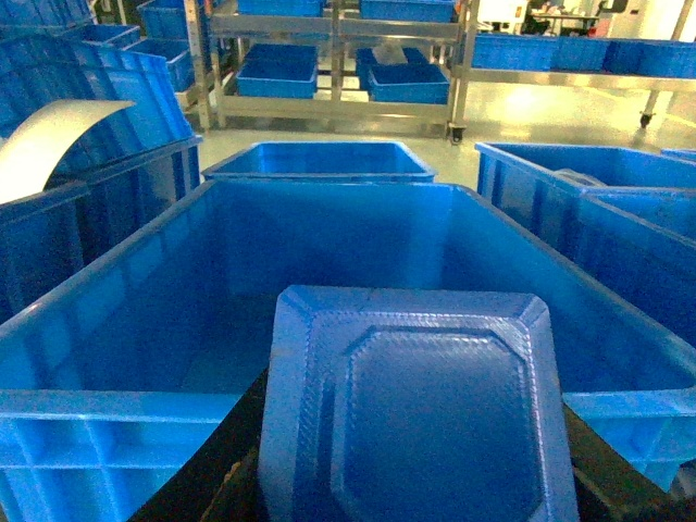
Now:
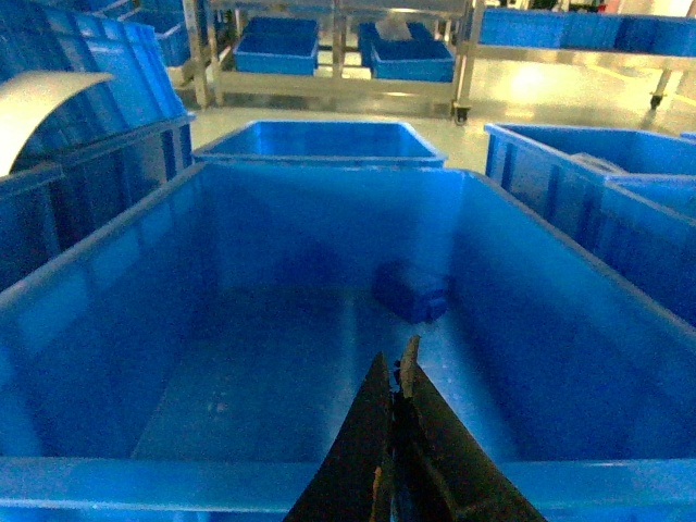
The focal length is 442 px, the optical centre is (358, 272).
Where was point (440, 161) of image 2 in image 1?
[431, 176]
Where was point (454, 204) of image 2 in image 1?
[444, 216]
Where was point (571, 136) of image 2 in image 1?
[558, 153]
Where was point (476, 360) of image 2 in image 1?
hidden
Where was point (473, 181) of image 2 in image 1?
[460, 193]
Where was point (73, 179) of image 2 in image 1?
[95, 196]
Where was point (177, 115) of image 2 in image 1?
[187, 138]
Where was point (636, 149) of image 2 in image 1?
[620, 165]
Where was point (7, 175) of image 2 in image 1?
[40, 192]
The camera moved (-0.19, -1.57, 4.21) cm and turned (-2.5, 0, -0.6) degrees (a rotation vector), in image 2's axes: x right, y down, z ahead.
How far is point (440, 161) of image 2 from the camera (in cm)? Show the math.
Match in image 1: (431, 176)
Lens distortion: small
With the camera's turn undone = (431, 176) rotated by (2.5, 0, 0.6) degrees = (433, 156)
Disparity in x = 433 - 440 = -7 px, too small to triangulate
Estimated depth ~ 53.4 cm
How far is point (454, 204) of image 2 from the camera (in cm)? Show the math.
Match in image 1: (444, 216)
Lens distortion: small
With the camera's turn undone = (444, 216) rotated by (2.5, 0, 0.6) degrees = (445, 197)
Disparity in x = 445 - 454 = -9 px, too small to triangulate
Estimated depth ~ 51.1 cm
